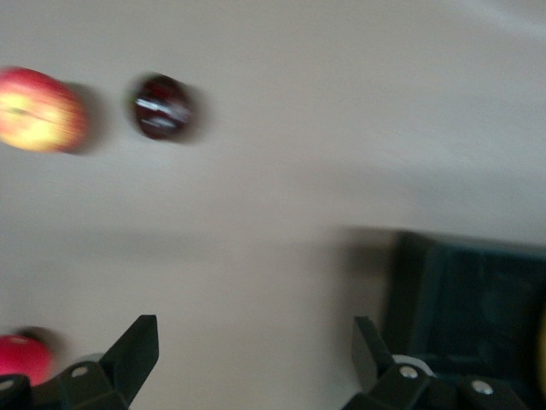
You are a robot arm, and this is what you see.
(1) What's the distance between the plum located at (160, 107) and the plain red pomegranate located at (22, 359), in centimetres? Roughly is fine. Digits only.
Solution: 30
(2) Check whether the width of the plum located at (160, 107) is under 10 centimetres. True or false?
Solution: True
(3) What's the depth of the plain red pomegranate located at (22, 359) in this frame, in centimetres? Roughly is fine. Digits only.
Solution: 34
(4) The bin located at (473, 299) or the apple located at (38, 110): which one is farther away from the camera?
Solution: bin
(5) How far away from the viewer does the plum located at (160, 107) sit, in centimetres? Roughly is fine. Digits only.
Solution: 30
